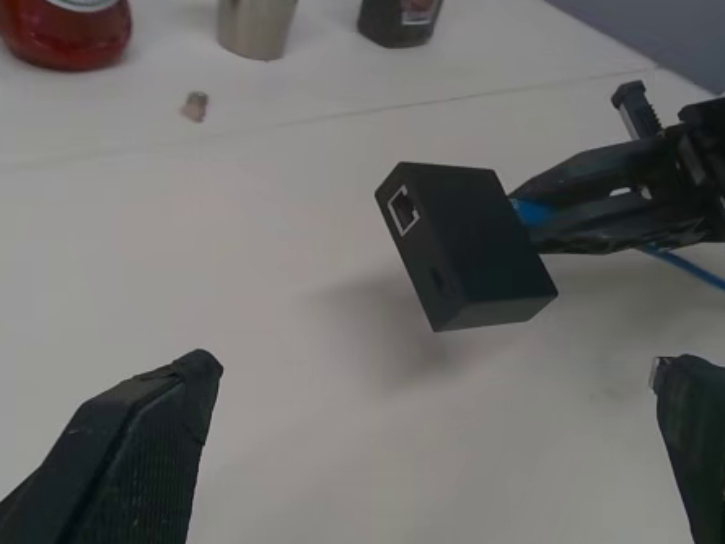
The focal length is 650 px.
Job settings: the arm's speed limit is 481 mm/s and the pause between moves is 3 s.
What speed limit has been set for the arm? The arm's speed limit is set to 481 mm/s.
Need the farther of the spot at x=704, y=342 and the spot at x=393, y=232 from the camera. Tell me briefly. The spot at x=704, y=342 is further.
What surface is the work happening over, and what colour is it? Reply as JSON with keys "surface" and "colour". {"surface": "tabletop", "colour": "white"}
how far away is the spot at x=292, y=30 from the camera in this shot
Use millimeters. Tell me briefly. Around 453 millimetres.
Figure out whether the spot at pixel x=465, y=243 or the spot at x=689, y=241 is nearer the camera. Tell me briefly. The spot at pixel x=465, y=243 sits closer.
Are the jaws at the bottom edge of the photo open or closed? Open, wide apart
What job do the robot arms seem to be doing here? Handling a cable and network box
